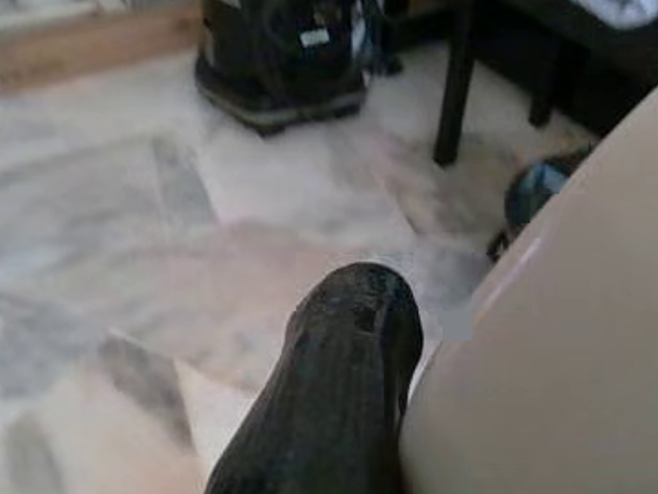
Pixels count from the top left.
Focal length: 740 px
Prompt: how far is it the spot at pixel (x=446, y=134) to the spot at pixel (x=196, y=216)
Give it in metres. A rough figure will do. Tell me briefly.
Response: Straight-line distance, the spot at pixel (x=446, y=134) to the spot at pixel (x=196, y=216): 0.46 m.

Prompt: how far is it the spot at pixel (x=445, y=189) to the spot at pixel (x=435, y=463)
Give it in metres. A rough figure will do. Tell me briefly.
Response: Straight-line distance, the spot at pixel (x=445, y=189) to the spot at pixel (x=435, y=463): 1.27 m.

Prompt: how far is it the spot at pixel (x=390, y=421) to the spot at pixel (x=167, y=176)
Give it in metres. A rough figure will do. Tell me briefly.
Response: Straight-line distance, the spot at pixel (x=390, y=421) to the spot at pixel (x=167, y=176): 1.28 m.

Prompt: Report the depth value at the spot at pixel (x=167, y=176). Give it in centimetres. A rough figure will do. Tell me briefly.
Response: The distance between the lens and the spot at pixel (x=167, y=176) is 131 cm.

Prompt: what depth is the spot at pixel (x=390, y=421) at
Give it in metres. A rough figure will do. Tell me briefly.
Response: The camera is separated from the spot at pixel (x=390, y=421) by 0.07 m.

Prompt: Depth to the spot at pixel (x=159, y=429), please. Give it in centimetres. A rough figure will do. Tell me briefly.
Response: The spot at pixel (x=159, y=429) lies at roughly 93 cm from the camera.

